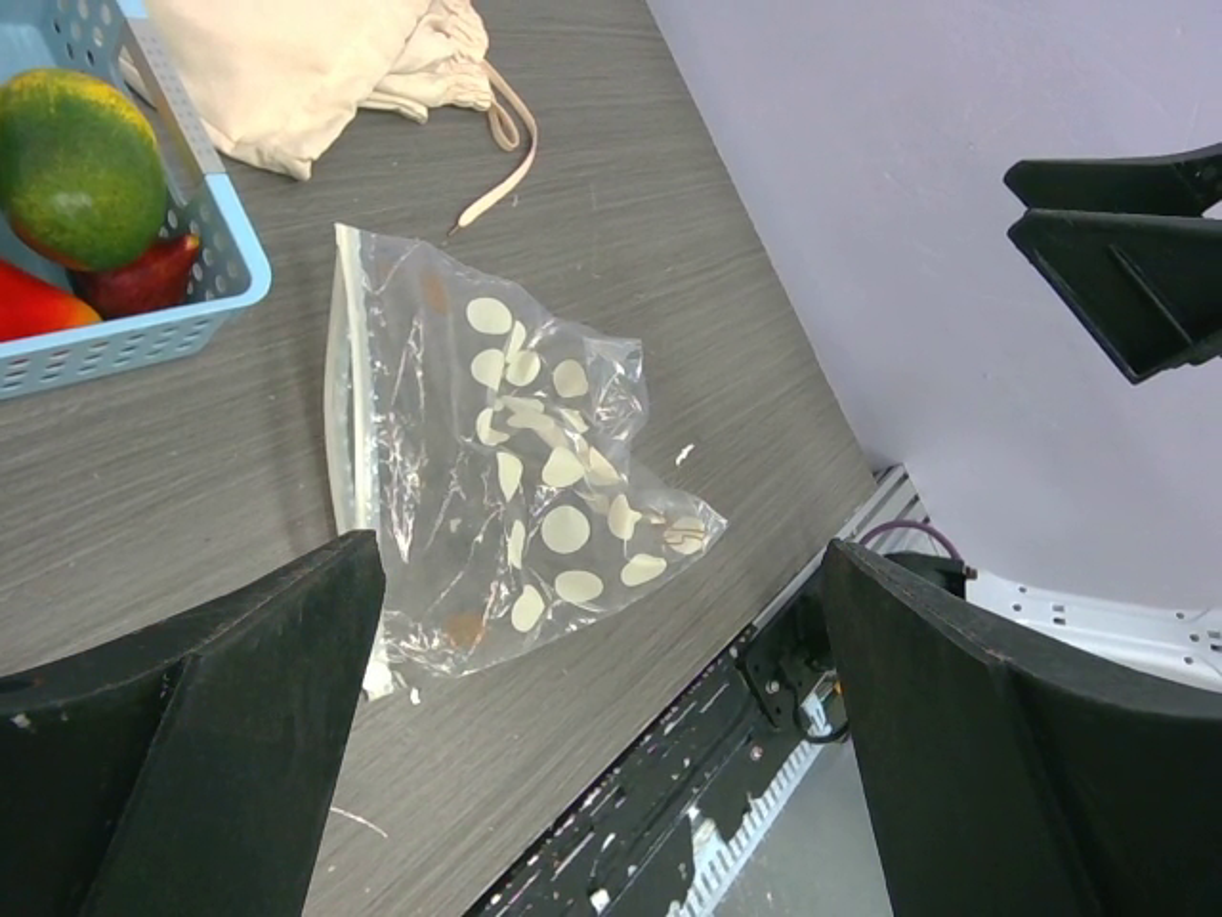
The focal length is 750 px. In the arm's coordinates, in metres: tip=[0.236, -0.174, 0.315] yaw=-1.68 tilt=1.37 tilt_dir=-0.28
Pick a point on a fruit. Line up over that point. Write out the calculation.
Fruit: pixel (83, 176)
Where the gripper would land: (211, 693)
Offset right in the picture ≈ -0.111 m
Offset up in the picture ≈ 0.172 m
Picture right, in the arm's axes = (cos(yaw), sin(yaw)) = (cos(-1.68), sin(-1.68)) = (-0.109, -0.994)
Picture up, in the arm's axes = (-sin(yaw), cos(yaw)) = (0.994, -0.109)
Move = offset right * picture right + offset up * picture up = -0.111 * (-0.109, -0.994) + 0.172 * (0.994, -0.109) = (0.183, 0.092) m
Target = tip + move = (0.236, -0.174) + (0.183, 0.092) = (0.419, -0.082) m
Length of the move = sqrt(0.183^2 + 0.092^2) = 0.205 m
Already lined up (within 0.02 m)? 0.205 >= 0.02, so no
